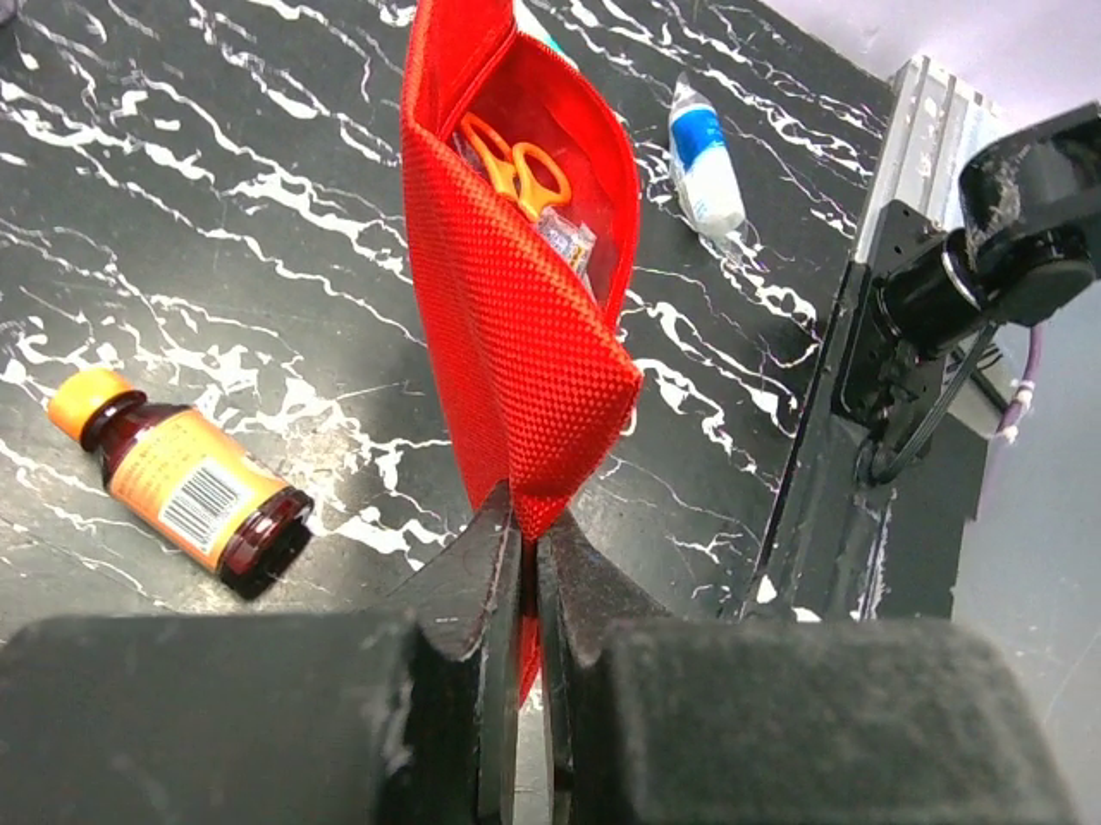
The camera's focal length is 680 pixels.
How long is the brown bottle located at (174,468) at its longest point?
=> Roughly 4.3 in
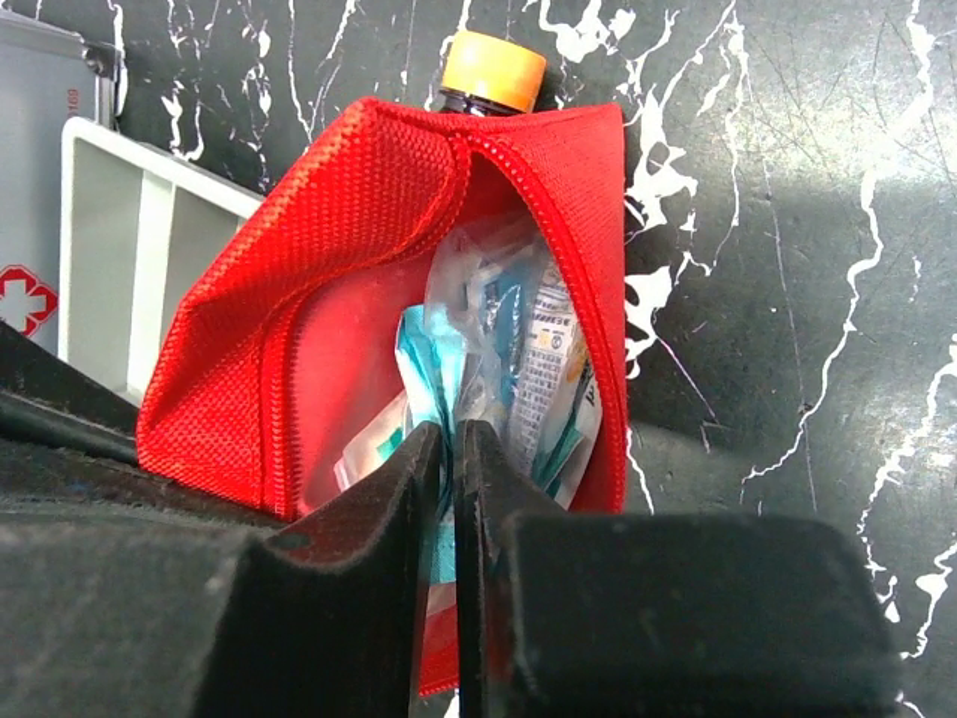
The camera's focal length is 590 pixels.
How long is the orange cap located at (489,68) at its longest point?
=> Roughly 1.1 in
